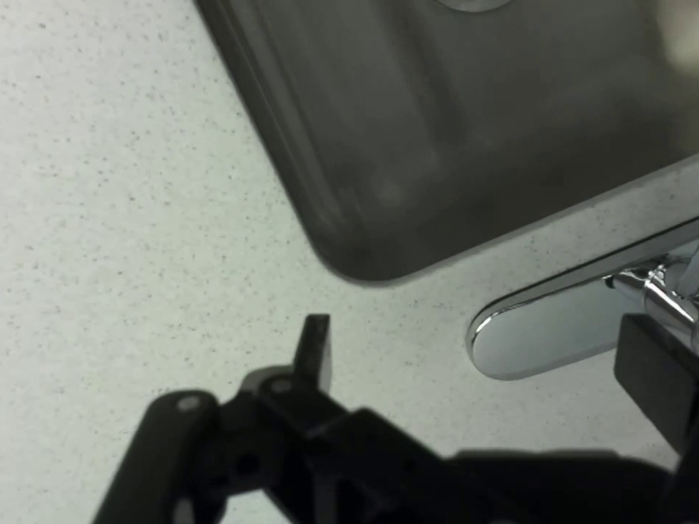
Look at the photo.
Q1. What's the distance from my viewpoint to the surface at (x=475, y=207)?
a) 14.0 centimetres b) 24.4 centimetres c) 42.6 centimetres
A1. c) 42.6 centimetres

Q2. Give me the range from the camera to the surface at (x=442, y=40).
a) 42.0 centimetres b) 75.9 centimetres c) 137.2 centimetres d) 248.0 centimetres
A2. a) 42.0 centimetres

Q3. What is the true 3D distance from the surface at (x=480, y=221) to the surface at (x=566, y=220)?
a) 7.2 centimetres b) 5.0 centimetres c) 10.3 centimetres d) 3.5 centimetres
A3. a) 7.2 centimetres

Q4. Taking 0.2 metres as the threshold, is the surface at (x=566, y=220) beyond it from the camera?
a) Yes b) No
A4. a) Yes

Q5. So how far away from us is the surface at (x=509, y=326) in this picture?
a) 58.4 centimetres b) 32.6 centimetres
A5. b) 32.6 centimetres

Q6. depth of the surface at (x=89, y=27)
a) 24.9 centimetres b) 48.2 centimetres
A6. a) 24.9 centimetres

